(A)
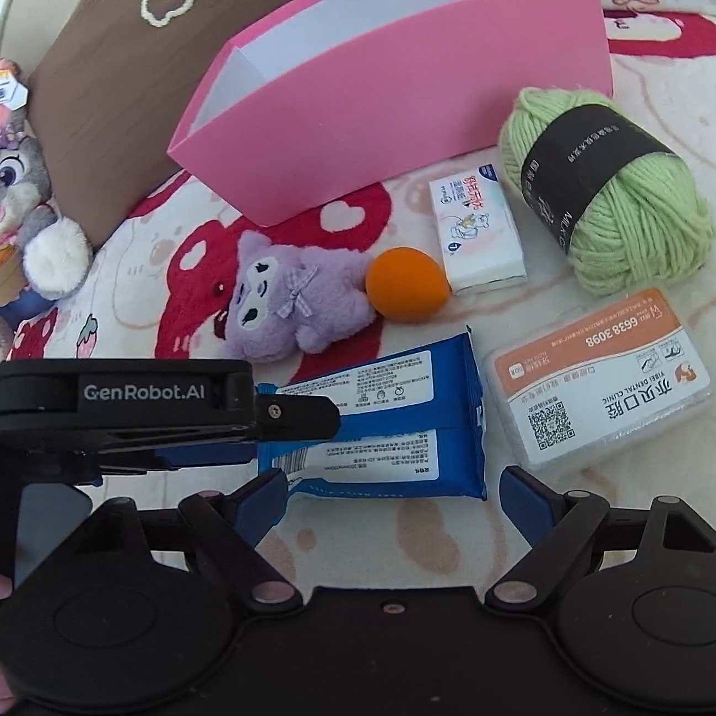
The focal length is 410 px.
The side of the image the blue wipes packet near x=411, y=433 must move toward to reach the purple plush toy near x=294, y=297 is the left.
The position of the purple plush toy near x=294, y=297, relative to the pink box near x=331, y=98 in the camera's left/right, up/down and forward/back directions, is 19 millimetres left, 118 millimetres down and 27 millimetres forward.
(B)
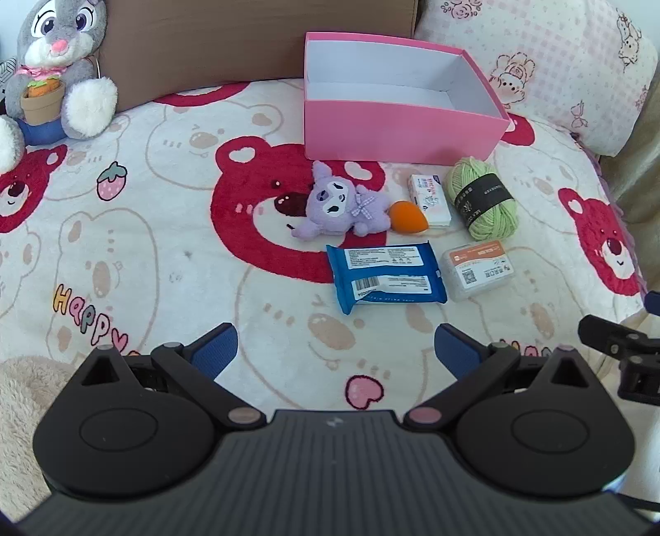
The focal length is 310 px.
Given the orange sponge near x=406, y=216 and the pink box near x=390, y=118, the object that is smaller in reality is the orange sponge.
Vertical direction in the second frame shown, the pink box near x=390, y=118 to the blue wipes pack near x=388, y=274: down.
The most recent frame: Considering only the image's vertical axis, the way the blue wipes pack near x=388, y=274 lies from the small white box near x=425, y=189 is down.
